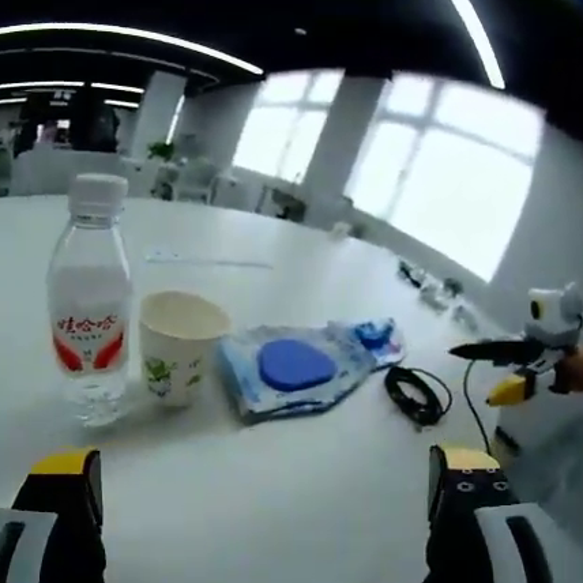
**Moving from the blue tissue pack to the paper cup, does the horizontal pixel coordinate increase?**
No

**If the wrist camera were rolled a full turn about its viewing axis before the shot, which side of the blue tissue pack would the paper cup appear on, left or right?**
Left

